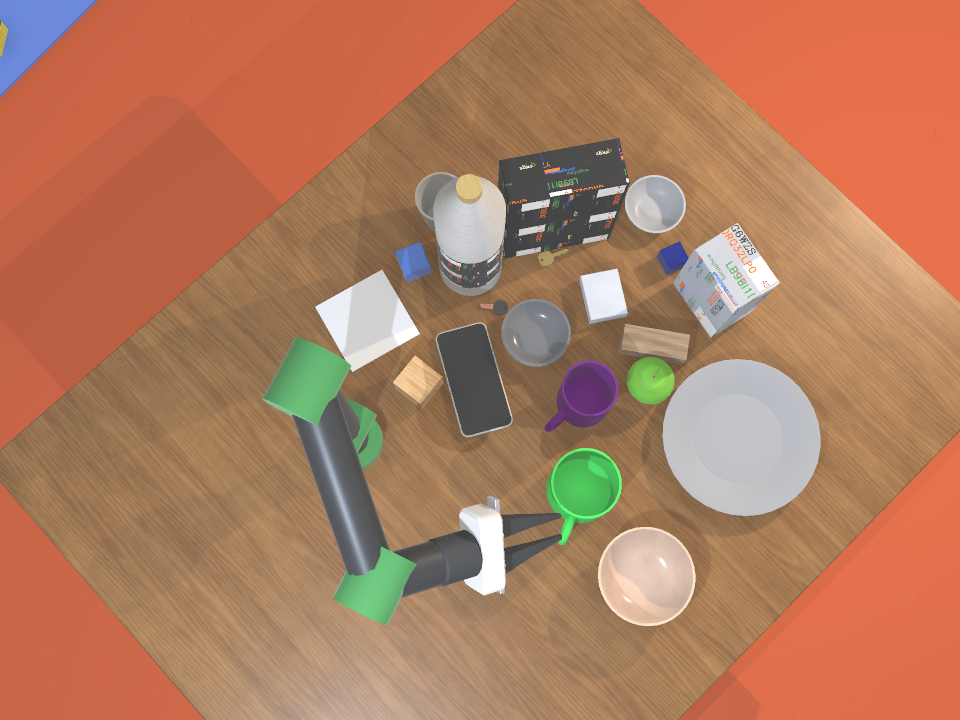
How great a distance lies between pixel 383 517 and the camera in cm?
148.7

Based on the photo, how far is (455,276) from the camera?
147.2 cm

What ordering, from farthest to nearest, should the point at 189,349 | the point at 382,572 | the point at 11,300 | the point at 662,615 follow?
1. the point at 11,300
2. the point at 189,349
3. the point at 662,615
4. the point at 382,572

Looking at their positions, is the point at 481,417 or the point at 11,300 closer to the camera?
the point at 481,417

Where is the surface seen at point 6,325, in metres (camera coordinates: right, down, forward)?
(-0.960, -0.070, 2.242)

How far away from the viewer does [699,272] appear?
1431mm

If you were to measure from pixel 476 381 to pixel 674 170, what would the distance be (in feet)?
1.38

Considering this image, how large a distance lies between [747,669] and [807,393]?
0.80 metres

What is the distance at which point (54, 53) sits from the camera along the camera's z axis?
2.37 m

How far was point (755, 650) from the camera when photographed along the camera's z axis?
2116 millimetres

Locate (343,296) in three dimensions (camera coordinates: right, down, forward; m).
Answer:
(-0.191, -0.089, 1.546)

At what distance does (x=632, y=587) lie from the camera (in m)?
1.47

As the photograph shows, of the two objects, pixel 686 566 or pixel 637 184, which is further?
pixel 637 184

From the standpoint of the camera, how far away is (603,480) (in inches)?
58.81

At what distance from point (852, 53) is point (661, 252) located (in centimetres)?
112.2

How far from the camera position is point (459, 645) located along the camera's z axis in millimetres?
1453

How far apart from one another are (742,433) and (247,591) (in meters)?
0.70
